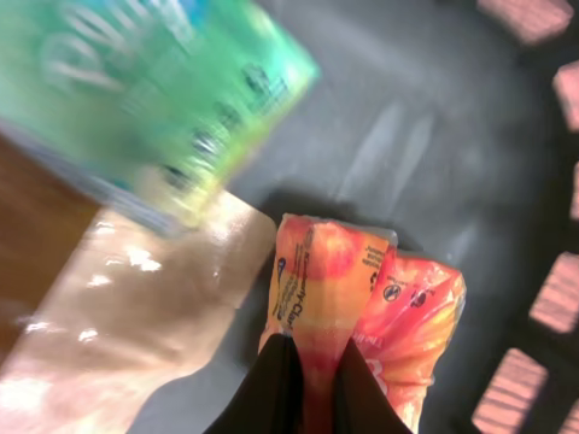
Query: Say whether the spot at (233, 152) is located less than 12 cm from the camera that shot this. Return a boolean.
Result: True
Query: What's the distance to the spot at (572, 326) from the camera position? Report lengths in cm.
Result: Estimated at 9.8 cm.
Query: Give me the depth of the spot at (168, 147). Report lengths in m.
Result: Around 0.079 m.
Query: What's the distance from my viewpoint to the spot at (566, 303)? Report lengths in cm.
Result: I'd say 10.1 cm.
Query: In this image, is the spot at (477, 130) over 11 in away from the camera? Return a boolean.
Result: False
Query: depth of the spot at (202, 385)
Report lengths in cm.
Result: Estimated at 11.8 cm.
